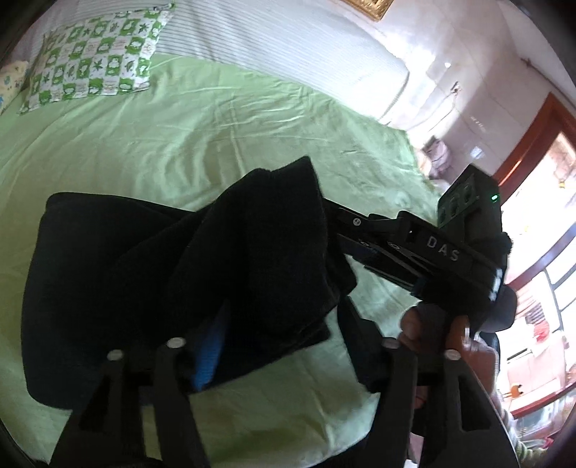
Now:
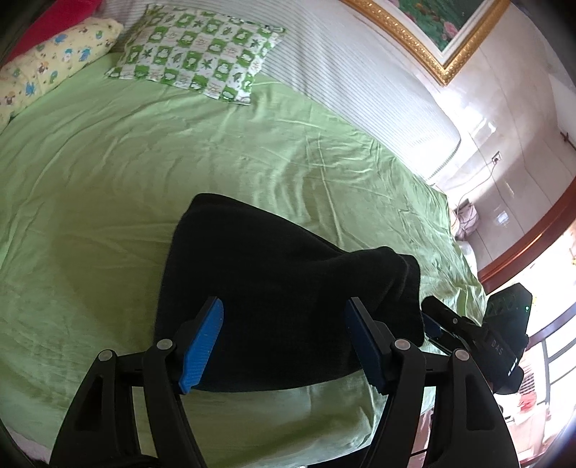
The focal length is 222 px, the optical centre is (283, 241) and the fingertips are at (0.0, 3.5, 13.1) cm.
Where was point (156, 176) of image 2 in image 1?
[46, 193]
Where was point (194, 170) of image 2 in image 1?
[79, 174]
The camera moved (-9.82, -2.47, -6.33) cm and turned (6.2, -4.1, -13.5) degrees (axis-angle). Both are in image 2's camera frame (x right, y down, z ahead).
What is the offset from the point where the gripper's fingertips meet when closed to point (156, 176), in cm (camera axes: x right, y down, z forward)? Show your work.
In image 1: (46, 193)
Lens distortion: too large to triangulate
Depth by eye ≈ 23.5 cm
Right of the camera ≈ -15.7 cm
Down from the camera ≈ -8.1 cm
From the fingertips = (right, down, depth) − fingertips = (-15.7, -8.1, 23.5) − (0.0, 3.5, 13.1) = (-15.7, -11.6, 10.4) cm
Between the fingers? no
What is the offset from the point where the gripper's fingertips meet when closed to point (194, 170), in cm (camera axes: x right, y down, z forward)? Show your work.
In image 1: (79, 174)
Lens distortion: too large to triangulate
Depth by eye ≈ 26.9 cm
Right of the camera ≈ -11.8 cm
Down from the camera ≈ -9.5 cm
From the fingertips = (right, down, depth) − fingertips = (-11.8, -9.5, 26.9) − (0.0, 3.5, 13.1) = (-11.8, -13.0, 13.8) cm
Between the fingers? no
